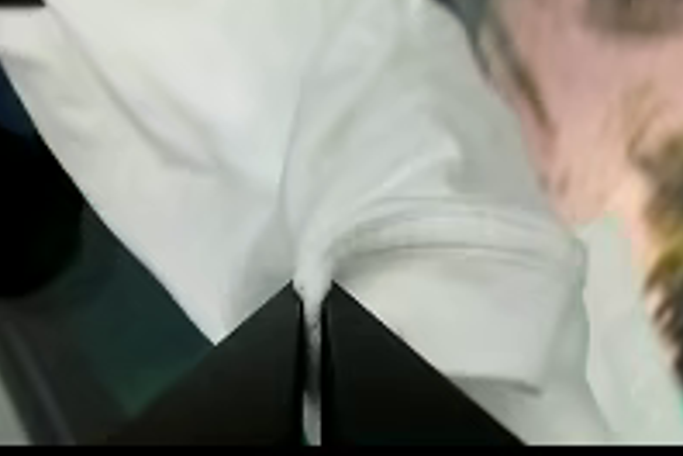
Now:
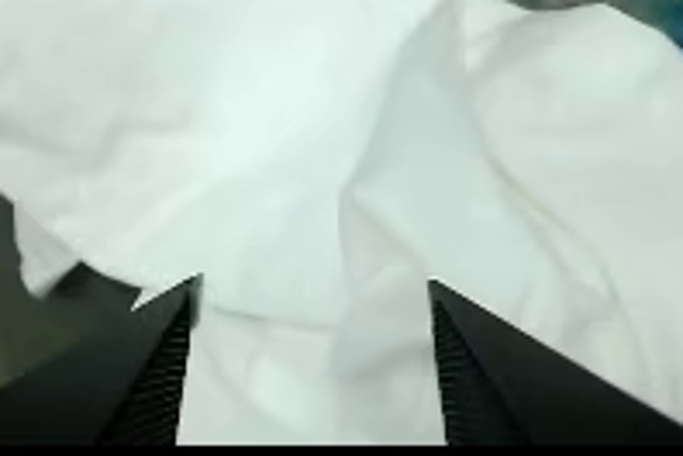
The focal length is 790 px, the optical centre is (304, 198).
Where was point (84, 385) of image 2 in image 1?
on the gripper
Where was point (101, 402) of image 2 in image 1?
on the gripper
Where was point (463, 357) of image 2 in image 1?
on the gripper
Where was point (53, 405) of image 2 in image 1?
on the gripper
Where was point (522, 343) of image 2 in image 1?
on the gripper
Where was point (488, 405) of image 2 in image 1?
on the gripper
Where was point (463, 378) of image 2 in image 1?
on the gripper
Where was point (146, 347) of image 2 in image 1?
on the gripper
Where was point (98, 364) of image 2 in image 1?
on the gripper
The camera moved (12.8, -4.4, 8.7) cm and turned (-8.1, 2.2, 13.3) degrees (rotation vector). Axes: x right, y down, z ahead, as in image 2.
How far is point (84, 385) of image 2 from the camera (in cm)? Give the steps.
Same point in image 1: it moves with the camera, so can't triangulate
Depth by eye ≈ 14.2 cm
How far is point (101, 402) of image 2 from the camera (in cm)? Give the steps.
Same point in image 1: it moves with the camera, so can't triangulate
Depth by eye ≈ 13.9 cm
